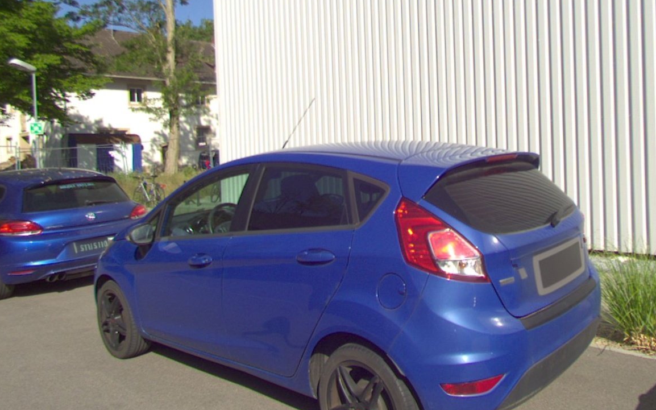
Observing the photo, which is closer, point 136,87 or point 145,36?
point 145,36

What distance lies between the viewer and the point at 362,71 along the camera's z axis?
28.1 feet

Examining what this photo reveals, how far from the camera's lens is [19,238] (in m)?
6.13

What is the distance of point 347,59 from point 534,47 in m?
3.14

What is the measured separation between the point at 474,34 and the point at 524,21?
713 millimetres

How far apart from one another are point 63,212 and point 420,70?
4777mm

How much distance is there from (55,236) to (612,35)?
6.34 metres

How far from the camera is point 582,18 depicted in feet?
20.1

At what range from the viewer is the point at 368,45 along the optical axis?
27.7 ft

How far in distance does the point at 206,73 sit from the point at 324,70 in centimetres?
4168

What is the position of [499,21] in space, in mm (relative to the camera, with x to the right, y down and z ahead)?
(2163, -2235, 6824)

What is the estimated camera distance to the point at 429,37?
757 cm

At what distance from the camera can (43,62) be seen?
22267 mm

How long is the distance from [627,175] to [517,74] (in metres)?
1.75

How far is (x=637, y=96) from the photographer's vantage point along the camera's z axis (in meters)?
5.73

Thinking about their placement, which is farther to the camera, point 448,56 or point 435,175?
point 448,56

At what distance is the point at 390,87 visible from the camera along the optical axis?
8194 mm

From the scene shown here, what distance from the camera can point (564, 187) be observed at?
8.70 feet

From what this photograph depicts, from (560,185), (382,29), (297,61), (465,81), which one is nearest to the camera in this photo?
(560,185)

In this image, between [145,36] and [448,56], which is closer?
[448,56]

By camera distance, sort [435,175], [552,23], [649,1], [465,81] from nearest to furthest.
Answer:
[435,175] → [649,1] → [552,23] → [465,81]

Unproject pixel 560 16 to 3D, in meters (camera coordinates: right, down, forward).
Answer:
(2.72, -2.14, 6.31)

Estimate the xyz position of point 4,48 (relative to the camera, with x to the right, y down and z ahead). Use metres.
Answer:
(-14.19, -6.77, 25.68)
